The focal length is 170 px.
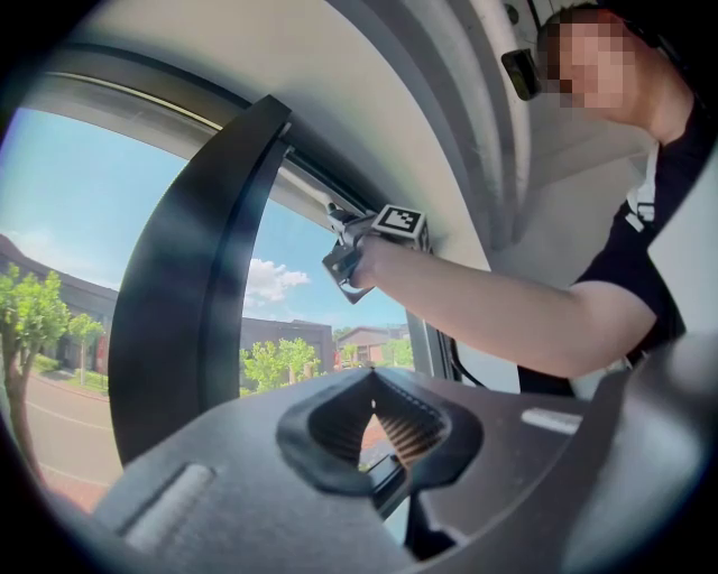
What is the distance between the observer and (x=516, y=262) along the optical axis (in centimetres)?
131.5

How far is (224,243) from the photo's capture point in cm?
15.4

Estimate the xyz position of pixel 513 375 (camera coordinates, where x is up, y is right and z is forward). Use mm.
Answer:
(-390, 627, 533)

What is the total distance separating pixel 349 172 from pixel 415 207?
31.9cm

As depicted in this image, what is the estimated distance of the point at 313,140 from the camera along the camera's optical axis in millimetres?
373

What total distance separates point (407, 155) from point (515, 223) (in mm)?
1204

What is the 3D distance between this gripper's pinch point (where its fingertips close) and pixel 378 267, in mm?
123

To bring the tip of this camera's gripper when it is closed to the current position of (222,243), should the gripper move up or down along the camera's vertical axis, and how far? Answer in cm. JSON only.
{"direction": "up", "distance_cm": 9.7}

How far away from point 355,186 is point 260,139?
0.928ft

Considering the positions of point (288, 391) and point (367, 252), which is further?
point (367, 252)

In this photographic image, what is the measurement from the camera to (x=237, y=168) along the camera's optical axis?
16.4 cm

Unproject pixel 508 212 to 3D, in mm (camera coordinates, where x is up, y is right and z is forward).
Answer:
(500, 996, 923)

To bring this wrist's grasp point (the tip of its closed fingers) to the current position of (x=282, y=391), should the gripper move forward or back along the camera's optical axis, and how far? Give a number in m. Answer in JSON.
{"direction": "back", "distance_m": 0.041}

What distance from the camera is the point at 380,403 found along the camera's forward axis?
9.4cm

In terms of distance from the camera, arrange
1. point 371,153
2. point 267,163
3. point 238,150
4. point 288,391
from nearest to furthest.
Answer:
point 288,391
point 238,150
point 267,163
point 371,153

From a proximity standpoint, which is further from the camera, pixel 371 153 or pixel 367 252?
pixel 371 153

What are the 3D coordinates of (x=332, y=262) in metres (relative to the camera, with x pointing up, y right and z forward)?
(0.029, -0.046, 0.231)

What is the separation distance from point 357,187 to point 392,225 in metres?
0.305

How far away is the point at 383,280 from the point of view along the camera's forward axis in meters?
0.208

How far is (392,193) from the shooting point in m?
0.585

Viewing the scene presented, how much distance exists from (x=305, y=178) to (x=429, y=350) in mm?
817

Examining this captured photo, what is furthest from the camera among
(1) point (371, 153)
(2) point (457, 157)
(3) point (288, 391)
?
(2) point (457, 157)

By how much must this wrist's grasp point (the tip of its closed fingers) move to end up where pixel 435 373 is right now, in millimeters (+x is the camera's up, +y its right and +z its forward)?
(-357, 308, 575)

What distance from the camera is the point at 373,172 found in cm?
49.6

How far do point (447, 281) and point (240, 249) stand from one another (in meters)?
0.242

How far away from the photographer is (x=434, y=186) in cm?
55.8

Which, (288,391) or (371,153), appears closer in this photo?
(288,391)
